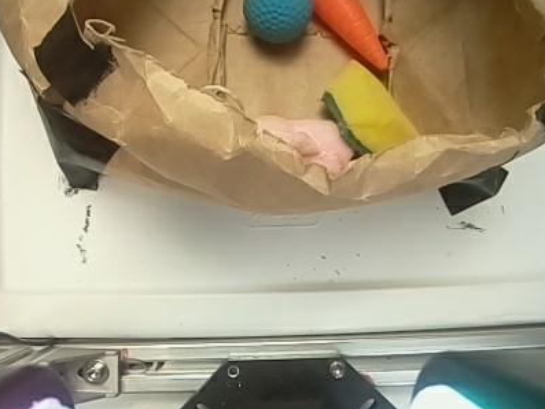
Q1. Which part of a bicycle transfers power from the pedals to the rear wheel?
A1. The chain transfers power from the pedals to the rear wheel.

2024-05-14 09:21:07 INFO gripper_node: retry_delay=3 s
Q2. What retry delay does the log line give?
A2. 3 s

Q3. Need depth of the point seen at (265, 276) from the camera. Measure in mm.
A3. The point seen at (265, 276) appears at a camera distance of 274 millimetres.

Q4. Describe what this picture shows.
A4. A brown paper container taped to a white surface holds several colourful items, including a ball, a carrot-shaped object and a sponge, with part of a gripper visible at the bottom.

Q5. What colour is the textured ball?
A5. The textured ball is blue.

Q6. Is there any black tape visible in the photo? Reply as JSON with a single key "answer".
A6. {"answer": "yes"}

